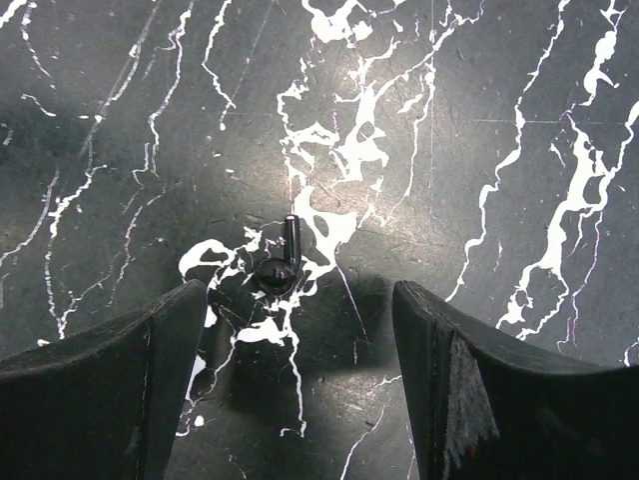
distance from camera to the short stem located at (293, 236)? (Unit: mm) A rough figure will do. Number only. 160
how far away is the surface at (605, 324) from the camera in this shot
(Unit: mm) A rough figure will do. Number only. 177
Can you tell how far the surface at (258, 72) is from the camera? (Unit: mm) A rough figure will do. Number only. 158
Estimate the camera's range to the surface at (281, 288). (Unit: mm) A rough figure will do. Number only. 160
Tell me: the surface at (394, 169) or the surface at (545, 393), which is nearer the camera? surface at (545, 393)
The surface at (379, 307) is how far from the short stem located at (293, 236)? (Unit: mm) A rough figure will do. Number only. 47
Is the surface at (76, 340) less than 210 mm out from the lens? Yes.
